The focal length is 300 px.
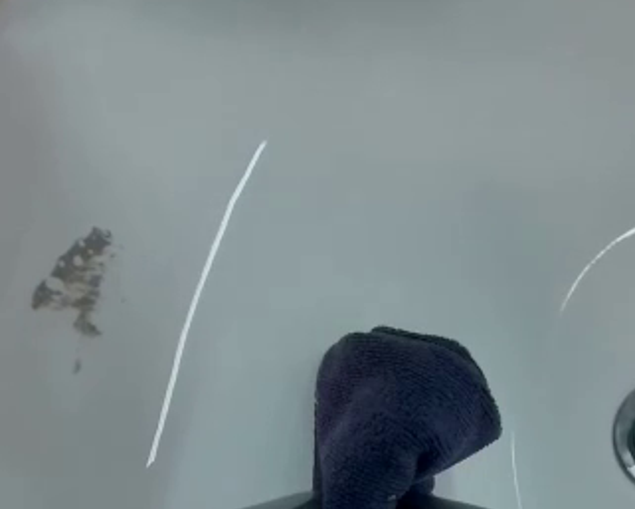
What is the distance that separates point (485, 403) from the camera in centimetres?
8.3

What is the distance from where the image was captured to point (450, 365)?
86 millimetres

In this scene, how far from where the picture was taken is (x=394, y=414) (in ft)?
0.258

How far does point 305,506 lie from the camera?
7.0 cm

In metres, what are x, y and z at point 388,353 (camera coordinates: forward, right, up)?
(0.091, 0.023, -0.032)

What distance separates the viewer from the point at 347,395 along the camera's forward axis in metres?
0.089

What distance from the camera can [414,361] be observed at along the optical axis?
0.289ft

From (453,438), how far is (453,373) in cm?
2.2

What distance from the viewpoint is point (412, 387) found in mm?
83

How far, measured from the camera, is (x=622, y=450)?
94 millimetres

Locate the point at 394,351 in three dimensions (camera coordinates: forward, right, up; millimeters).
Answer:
(91, 25, -31)

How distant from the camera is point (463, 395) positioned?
0.270 feet

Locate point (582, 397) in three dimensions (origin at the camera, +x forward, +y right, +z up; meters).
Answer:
(0.128, 0.166, -0.079)
